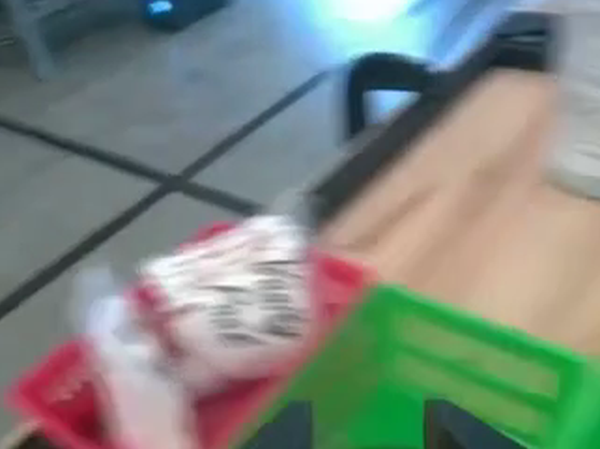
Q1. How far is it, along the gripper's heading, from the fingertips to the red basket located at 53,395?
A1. To be level with the red basket located at 53,395, the gripper must still advance 0.169 m.

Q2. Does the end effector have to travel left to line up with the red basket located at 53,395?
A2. Yes

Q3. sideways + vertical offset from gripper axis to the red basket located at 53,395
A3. The sideways and vertical offset from the gripper's axis to the red basket located at 53,395 is 0.143 m left and 0.083 m down.

